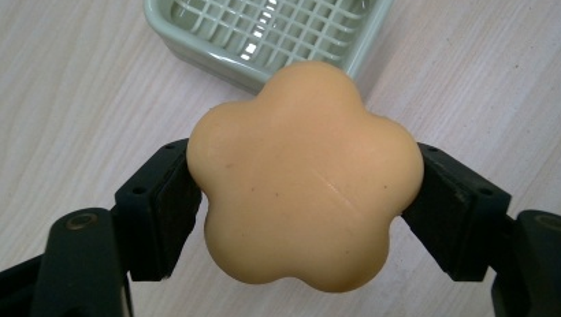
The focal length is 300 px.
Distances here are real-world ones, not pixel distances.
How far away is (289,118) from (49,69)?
0.669 ft

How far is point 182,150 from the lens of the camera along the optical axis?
0.088 m

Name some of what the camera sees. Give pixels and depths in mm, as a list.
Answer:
- orange flower-shaped soap (304, 175): 75 mm

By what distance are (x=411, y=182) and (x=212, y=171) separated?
0.168 feet

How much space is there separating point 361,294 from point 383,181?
0.413 feet

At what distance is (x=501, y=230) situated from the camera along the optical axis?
0.070m

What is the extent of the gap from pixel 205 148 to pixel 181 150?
0.049 feet

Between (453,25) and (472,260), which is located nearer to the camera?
(472,260)

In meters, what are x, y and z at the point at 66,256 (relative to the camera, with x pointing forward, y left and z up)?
(0.057, 0.042, -0.019)

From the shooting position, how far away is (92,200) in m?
0.189

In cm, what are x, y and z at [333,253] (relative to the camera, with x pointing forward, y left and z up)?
(7.3, -1.3, -2.4)

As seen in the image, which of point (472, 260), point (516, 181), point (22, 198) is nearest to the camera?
point (472, 260)

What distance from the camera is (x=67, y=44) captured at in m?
0.197

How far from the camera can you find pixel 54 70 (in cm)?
19.7

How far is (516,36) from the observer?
0.583 feet

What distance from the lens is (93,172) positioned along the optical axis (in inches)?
7.49

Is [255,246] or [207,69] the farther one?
[207,69]

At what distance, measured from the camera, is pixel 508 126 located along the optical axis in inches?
6.85
